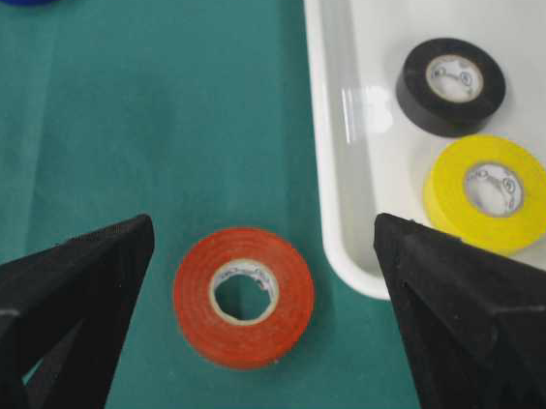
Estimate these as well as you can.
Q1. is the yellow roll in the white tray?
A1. yes, it's sitting in the tray.

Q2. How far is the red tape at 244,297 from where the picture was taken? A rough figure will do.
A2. 34 centimetres

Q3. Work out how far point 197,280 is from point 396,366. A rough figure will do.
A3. 11 centimetres

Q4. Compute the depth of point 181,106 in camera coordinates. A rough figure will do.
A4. 39 centimetres

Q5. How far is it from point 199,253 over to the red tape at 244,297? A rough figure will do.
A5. 3 centimetres

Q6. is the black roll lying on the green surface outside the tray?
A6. no, it's inside the white tray.

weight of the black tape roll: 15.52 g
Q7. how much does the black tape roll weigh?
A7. 15.52 g

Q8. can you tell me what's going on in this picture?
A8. a gripper with two dark fingers is reaching over a dark green surface, with a reddish-orange roll of tape between the fingertips. to the right there's a white tray holding a black roll and a yellow roll. a bit of something blue peeks in at the top left corner.

